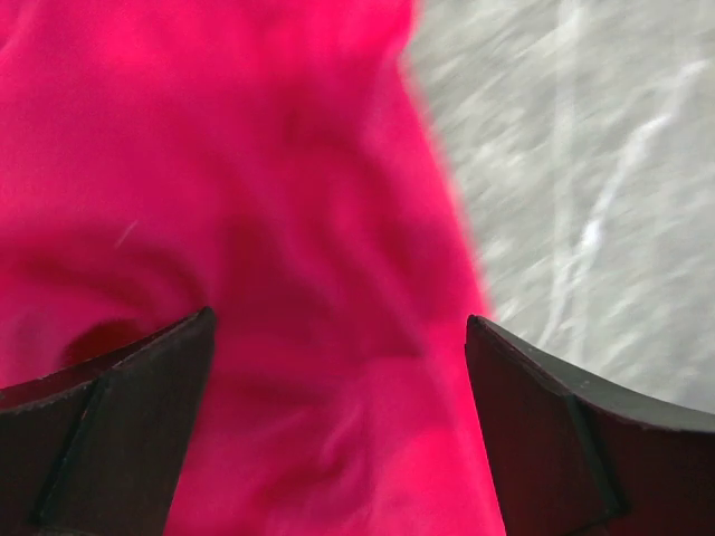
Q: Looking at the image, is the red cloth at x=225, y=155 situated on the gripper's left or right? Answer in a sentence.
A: Relative to my fingers, the red cloth at x=225, y=155 is on my left.
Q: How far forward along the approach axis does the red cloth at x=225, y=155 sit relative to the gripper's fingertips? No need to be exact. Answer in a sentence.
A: To be level with the red cloth at x=225, y=155, the gripper must still advance 5 cm.
